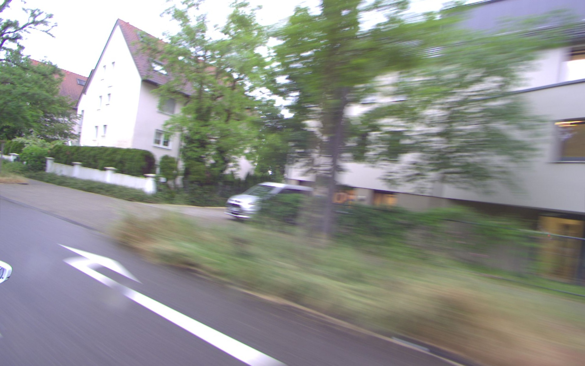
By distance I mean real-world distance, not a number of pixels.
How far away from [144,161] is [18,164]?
1279cm

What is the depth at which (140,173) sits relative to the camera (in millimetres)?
15646

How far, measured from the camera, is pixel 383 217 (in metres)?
8.36

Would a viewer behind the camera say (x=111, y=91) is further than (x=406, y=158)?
Yes

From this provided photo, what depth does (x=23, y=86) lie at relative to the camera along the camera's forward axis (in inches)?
679

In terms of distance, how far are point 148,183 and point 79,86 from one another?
133 ft

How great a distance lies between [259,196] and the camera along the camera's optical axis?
35.2ft

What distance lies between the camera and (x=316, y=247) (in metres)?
8.54

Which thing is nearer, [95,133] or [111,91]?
[111,91]

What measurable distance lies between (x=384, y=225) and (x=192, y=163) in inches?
476

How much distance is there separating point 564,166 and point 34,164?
93.3 ft

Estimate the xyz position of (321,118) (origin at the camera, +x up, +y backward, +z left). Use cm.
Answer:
(133, -573, -53)

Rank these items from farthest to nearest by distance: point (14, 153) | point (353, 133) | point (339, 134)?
point (14, 153), point (353, 133), point (339, 134)

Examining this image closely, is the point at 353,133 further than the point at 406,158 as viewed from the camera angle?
No

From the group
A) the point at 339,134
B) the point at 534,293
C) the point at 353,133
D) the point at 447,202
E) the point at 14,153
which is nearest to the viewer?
the point at 534,293

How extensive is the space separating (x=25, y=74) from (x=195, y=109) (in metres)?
9.62

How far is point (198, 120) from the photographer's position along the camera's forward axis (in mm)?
18666

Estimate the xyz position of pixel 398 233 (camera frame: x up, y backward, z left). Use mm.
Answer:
(-1091, -8072, -2802)

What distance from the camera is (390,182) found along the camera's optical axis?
11.9 m

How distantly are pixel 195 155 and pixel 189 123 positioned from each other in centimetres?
201

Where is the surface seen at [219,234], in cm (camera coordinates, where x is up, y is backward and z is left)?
(-107, -769, 190)

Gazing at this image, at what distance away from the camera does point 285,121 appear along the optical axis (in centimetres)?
1026

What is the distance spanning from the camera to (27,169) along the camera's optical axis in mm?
20716
